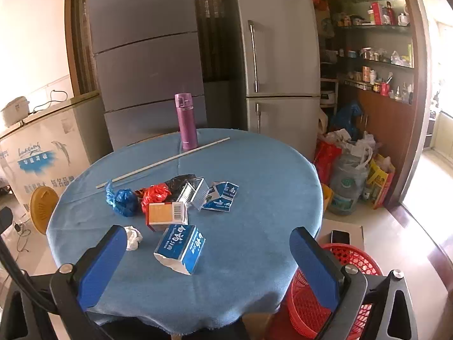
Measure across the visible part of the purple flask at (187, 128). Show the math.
True size ~ 22.1 cm
Opposite edges: (182, 92), (190, 150)
Size in pixels = sqrt((190 - 182)**2 + (150 - 92)**2) = 59 px
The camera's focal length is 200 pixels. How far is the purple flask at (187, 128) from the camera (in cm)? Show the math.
Depth = focal length * true size / size in pixels = 200 * 22.1 / 59 = 74.9 cm
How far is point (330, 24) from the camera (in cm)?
109.0
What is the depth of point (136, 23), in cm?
72.8
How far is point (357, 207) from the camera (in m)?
1.08
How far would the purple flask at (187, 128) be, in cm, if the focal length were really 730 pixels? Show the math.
Depth = focal length * true size / size in pixels = 730 * 22.1 / 59 = 273.4 cm
